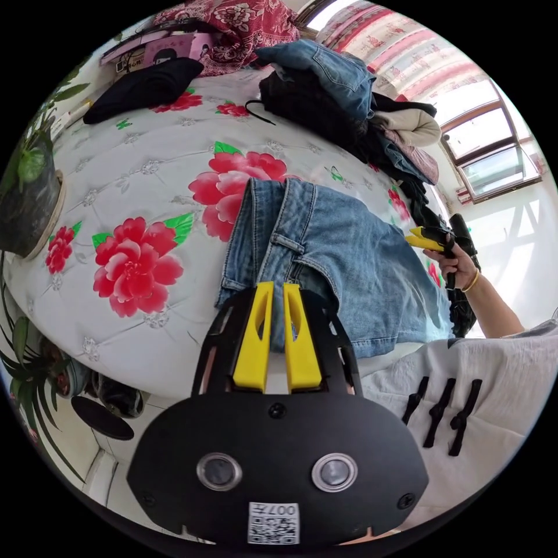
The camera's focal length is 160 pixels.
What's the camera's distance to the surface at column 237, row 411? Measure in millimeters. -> Roughly 45 millimeters
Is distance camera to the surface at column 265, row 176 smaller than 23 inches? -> Yep
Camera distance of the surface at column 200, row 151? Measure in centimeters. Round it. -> Roughly 20 centimeters
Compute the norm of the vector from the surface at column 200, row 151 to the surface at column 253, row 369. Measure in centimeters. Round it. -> Roughly 32 centimeters
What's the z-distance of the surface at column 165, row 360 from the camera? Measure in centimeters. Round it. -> Roughly 15 centimeters
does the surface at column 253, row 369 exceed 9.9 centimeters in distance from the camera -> Nope
